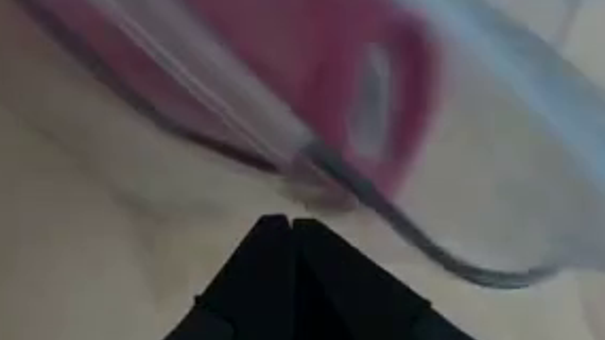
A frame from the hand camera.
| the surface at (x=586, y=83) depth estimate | 12.0 in |
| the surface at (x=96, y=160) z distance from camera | 7.0 in |
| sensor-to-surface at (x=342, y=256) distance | 3.5 in |
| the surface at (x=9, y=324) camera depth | 6.4 in |
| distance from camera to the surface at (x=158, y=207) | 7.4 in |
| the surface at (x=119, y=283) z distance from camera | 7.0 in |
